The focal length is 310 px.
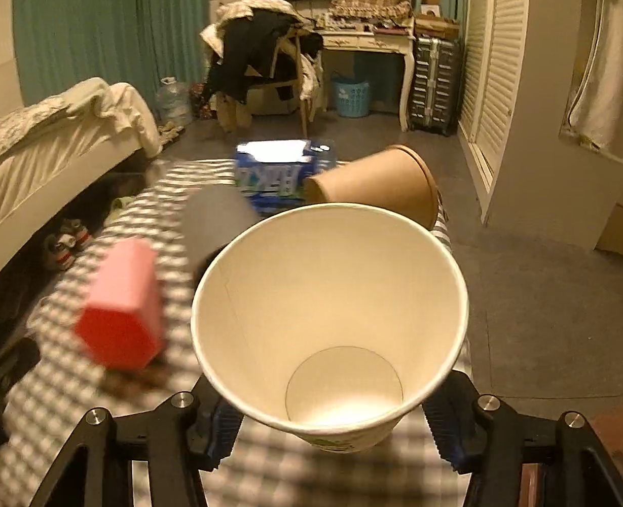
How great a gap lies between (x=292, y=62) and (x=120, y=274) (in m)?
1.73

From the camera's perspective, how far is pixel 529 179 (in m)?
0.95

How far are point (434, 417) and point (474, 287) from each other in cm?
96.5

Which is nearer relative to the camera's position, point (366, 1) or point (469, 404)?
point (469, 404)

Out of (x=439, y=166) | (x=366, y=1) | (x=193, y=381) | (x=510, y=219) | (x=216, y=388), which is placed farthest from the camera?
(x=366, y=1)

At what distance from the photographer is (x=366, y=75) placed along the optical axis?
7.080 feet

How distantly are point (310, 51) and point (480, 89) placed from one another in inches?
39.49

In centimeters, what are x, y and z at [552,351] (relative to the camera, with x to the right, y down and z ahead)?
(70.6, 29.0, 68.9)

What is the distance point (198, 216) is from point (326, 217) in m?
0.15

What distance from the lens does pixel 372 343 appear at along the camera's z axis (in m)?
0.12

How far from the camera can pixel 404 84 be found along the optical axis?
6.051 feet

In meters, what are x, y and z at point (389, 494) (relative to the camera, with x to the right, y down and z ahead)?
(0.039, 0.129, 0.127)

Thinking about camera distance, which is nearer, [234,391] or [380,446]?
[234,391]

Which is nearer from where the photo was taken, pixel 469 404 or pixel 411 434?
pixel 469 404

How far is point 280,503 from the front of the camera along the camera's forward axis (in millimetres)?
128

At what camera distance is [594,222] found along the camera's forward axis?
92.3cm

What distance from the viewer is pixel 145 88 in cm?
281.0

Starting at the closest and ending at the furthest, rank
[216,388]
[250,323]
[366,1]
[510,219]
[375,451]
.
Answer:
[216,388], [250,323], [375,451], [510,219], [366,1]

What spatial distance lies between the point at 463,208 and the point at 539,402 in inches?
35.51

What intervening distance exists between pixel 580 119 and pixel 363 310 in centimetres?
119.1

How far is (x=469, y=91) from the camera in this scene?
5.418 ft

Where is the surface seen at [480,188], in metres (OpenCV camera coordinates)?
(0.773, -0.304, 1.266)

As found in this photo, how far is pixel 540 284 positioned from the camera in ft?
2.91
